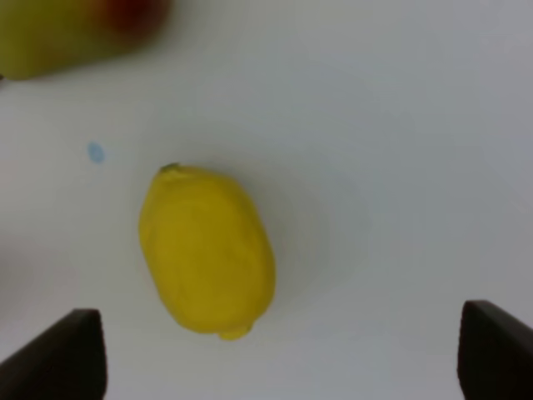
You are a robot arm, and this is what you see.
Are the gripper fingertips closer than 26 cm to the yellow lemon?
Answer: yes
